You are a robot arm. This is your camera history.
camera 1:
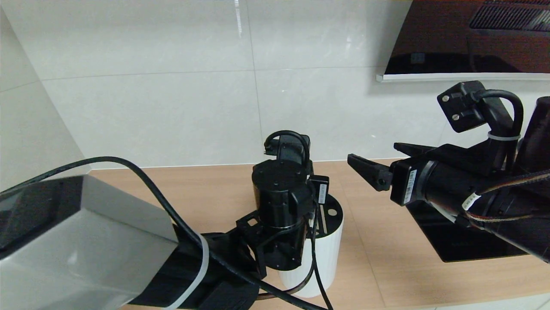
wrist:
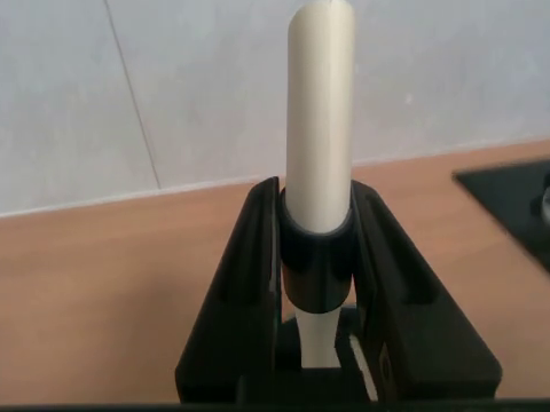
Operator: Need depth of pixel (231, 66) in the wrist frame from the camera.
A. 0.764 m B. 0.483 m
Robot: B. 0.483 m
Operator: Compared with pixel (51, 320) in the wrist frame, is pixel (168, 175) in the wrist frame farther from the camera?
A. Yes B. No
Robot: A. Yes
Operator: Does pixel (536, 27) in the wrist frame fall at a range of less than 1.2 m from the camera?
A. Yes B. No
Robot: A. Yes
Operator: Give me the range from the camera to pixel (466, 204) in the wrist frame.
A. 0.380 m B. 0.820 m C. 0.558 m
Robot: C. 0.558 m
